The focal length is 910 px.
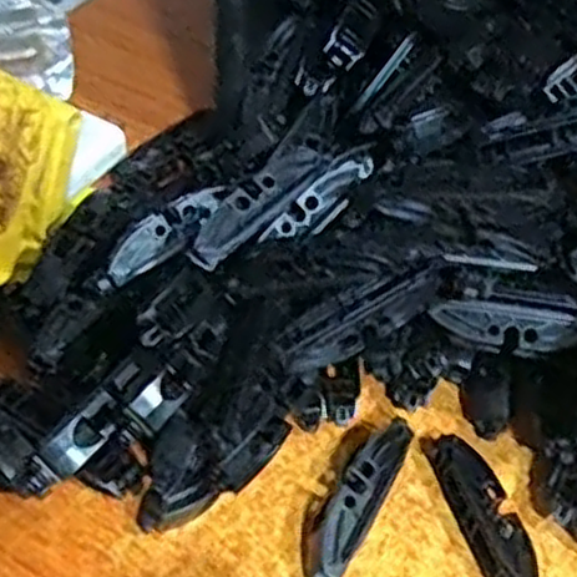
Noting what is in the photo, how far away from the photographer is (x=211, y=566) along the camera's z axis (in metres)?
0.373

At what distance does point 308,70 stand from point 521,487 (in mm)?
227

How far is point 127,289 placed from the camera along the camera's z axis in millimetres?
412

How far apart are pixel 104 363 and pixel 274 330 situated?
3.03 inches

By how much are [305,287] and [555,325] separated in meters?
0.111

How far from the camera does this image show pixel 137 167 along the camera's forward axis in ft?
1.668

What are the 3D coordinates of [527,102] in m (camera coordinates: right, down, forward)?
(0.109, -0.084, 0.406)

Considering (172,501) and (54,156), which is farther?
(54,156)

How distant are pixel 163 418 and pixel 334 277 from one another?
0.294ft

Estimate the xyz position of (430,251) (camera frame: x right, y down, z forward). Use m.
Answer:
(0.060, -0.016, 0.382)

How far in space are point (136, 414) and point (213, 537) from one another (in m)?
0.061

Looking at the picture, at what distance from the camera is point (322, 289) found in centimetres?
38.6

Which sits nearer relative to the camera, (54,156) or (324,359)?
(324,359)

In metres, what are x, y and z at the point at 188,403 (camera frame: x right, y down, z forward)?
(-0.040, 0.046, 0.378)

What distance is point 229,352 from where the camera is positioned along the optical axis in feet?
1.274

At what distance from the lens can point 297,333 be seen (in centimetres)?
38.3

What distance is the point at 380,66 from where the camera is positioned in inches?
17.59

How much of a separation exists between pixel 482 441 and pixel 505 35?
18.7cm

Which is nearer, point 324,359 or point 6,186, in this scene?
point 324,359

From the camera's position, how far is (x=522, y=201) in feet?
1.262

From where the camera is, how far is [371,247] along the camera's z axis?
383 mm
